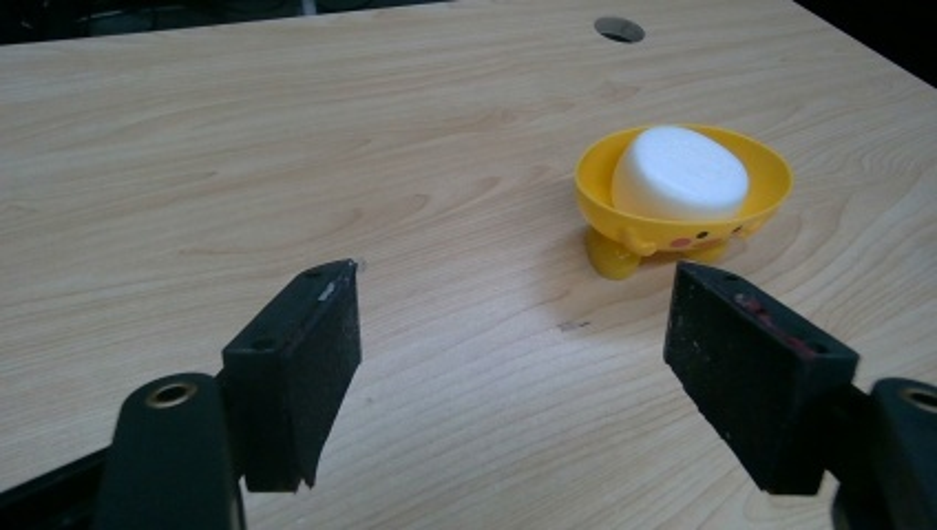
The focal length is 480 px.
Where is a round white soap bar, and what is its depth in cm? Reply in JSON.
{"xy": [681, 177], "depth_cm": 23.8}
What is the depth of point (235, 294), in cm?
24.4
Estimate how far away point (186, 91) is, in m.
0.335
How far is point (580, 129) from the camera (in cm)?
35.6
